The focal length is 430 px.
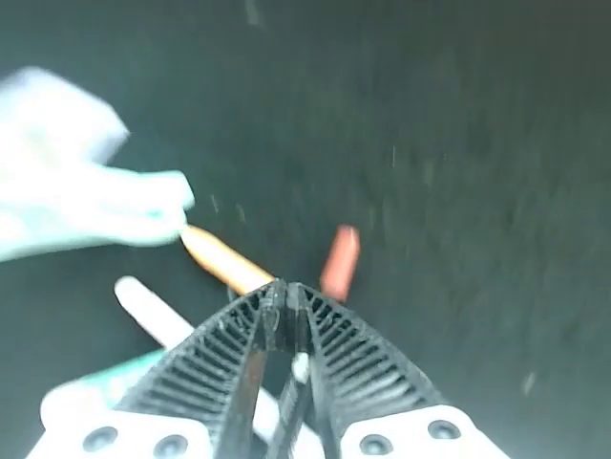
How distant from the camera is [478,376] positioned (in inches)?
7.55

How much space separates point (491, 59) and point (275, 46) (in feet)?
0.412

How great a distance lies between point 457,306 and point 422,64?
0.137m

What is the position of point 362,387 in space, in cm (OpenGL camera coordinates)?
(1.0, -3.3, -9.0)

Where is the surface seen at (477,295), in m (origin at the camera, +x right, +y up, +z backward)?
(0.076, -0.031, -0.203)

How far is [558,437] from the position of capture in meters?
0.183

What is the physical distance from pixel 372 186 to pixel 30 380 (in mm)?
207

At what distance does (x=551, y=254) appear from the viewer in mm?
202

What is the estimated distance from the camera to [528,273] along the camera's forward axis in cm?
20.1

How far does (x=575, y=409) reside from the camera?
0.185m

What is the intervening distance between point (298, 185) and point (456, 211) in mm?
84

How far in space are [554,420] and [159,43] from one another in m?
0.298

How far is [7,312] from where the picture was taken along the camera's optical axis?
0.781ft

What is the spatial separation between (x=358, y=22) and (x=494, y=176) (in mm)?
126

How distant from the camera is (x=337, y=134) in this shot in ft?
0.793

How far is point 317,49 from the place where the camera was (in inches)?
10.24

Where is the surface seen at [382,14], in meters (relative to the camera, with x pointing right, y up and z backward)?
(0.040, 0.129, -0.260)

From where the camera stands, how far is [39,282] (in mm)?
243
